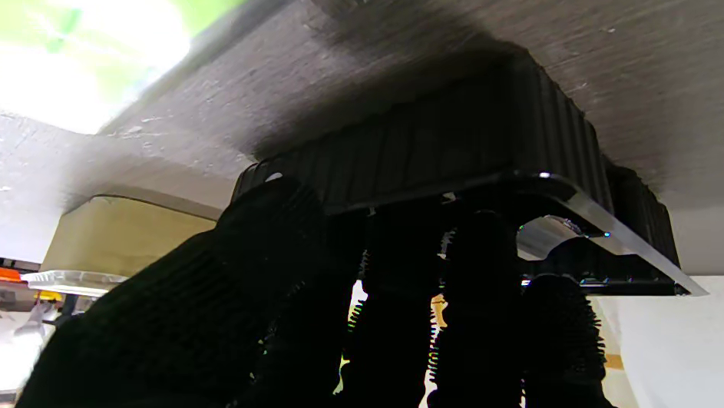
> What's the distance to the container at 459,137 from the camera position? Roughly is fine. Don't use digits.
Nine centimetres.
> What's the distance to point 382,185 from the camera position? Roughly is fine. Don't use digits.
Ten centimetres.
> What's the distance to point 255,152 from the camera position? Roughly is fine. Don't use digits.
Sixteen centimetres.
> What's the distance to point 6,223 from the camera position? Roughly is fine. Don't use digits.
Thirty-eight centimetres.
